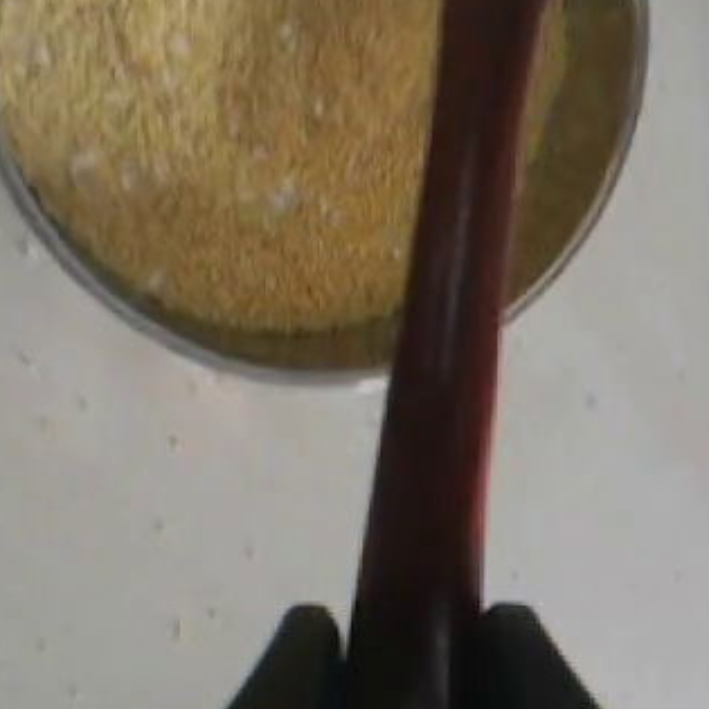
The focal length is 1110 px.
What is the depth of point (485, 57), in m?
0.106
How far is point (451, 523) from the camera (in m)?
0.110
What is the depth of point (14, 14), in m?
0.191
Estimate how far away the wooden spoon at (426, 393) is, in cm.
11.5
